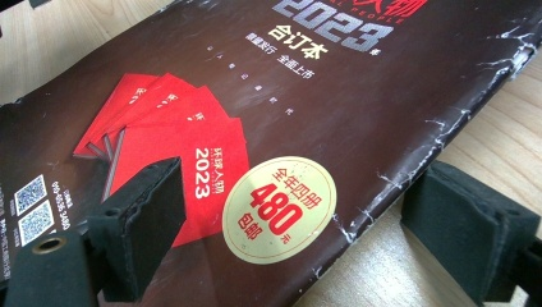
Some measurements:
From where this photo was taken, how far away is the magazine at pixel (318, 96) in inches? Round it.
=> 5
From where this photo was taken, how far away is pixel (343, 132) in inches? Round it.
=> 5
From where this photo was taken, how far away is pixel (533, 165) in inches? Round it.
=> 4
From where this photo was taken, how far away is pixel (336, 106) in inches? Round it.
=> 5
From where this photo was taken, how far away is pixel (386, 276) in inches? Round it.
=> 4
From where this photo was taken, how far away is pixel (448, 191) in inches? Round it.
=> 3
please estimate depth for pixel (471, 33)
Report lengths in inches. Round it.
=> 4
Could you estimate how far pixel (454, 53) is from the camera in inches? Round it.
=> 5
